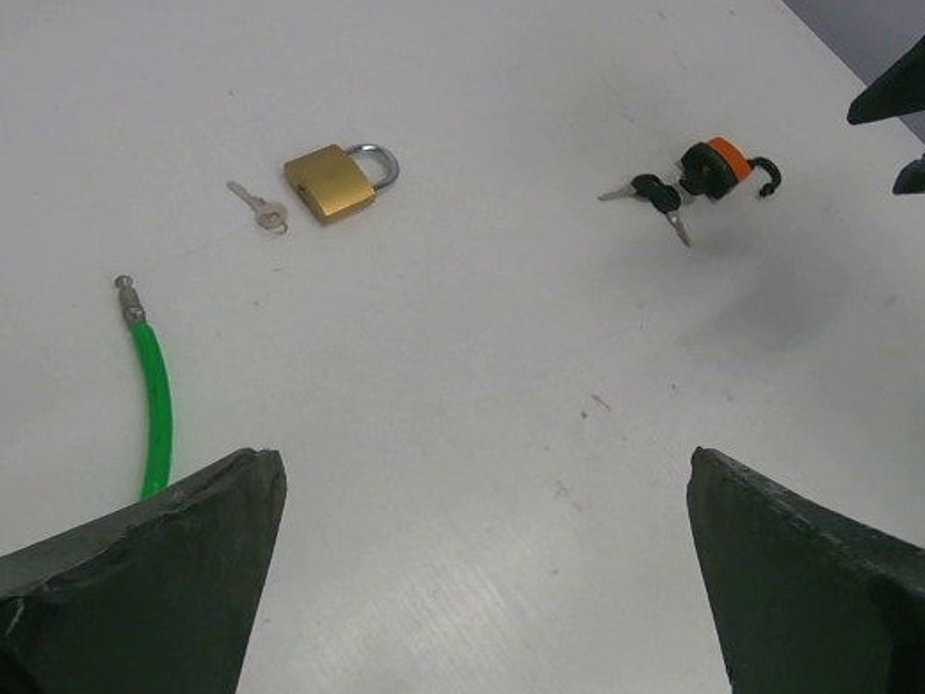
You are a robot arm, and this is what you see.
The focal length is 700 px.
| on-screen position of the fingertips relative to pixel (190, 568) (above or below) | above |
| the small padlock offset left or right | left: 10 cm |
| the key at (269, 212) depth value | 44 cm |
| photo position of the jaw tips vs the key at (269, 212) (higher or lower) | lower |
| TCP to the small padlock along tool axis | 30 cm |
